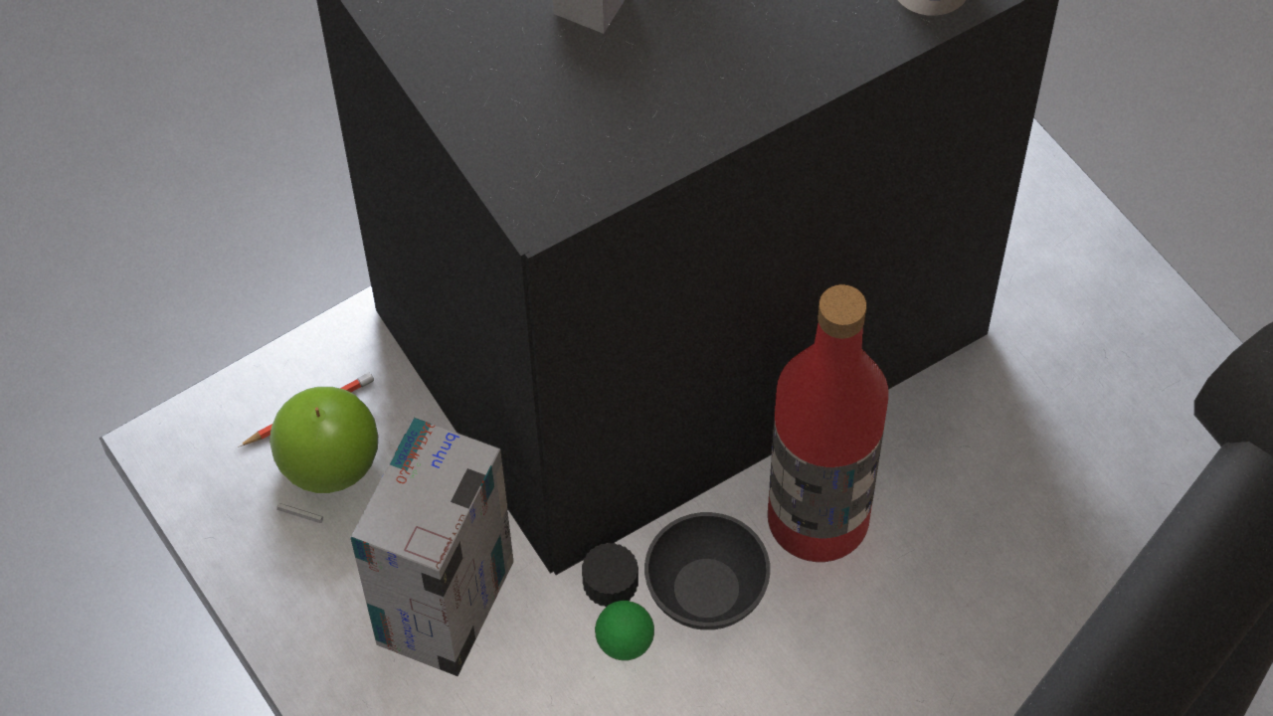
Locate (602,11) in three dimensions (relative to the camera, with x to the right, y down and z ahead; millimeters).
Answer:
(-21, -211, 1553)

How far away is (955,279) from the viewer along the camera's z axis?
185.2cm

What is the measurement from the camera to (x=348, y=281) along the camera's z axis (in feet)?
9.185

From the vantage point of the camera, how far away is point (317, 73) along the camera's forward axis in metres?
2.943

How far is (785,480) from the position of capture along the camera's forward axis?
1787mm

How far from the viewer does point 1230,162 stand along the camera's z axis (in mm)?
2867

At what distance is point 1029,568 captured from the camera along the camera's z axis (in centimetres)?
186.4

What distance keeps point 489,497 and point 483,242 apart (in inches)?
9.64

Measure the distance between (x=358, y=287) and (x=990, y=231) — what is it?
1.124 m

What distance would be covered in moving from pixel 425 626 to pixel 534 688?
0.103 m

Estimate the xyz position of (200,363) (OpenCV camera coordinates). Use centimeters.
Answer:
(-47.1, 0.6, 275.0)

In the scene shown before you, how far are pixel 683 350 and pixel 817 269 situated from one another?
10.7 centimetres

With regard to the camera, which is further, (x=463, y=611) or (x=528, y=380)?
(x=463, y=611)

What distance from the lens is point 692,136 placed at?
1533 mm

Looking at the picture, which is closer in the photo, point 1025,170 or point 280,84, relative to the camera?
point 1025,170

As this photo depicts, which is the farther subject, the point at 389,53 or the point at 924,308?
the point at 924,308

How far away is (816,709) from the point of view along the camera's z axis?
181.1cm
